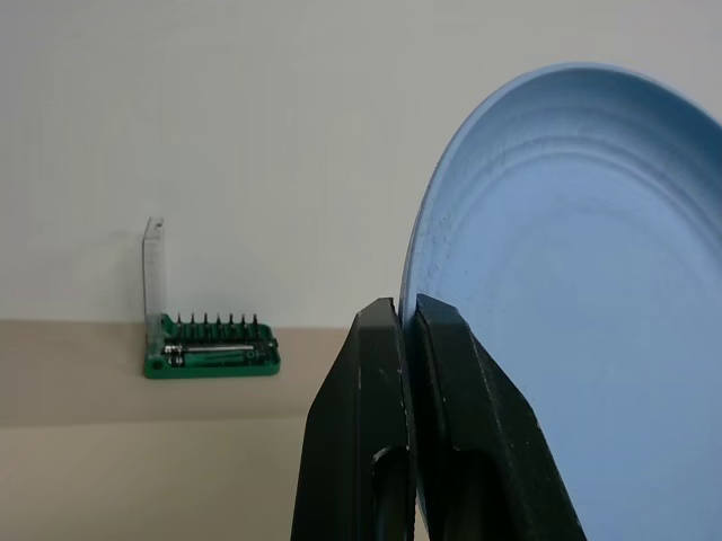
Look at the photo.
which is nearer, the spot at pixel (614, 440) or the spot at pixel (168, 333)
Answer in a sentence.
The spot at pixel (614, 440) is in front.
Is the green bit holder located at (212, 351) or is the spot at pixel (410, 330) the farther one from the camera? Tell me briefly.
Farther: the green bit holder located at (212, 351)
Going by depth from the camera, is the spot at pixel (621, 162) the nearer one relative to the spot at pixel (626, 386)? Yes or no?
no
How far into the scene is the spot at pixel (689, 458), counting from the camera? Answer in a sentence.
The spot at pixel (689, 458) sits about 14.2 cm away.
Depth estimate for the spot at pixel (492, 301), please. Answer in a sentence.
It's 12.7 cm away.
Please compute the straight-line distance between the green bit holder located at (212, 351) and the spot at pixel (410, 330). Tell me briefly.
About 49.0 cm, straight-line.
